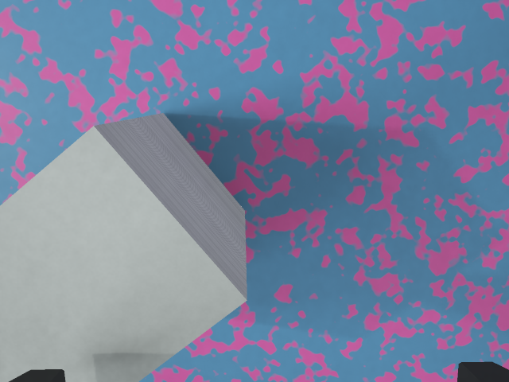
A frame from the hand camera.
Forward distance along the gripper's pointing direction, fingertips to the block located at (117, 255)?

0.3 in.

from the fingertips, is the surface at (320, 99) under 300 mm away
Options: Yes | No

Yes

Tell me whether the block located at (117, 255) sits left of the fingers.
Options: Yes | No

Yes

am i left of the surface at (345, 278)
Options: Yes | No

Yes

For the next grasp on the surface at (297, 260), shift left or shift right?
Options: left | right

right

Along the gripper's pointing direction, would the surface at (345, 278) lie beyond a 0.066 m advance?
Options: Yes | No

Yes

